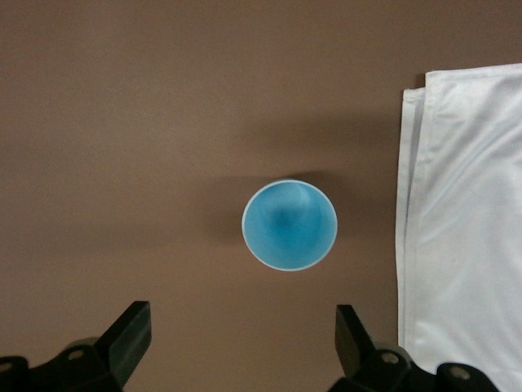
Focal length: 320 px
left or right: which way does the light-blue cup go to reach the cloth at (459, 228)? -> right
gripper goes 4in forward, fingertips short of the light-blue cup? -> yes
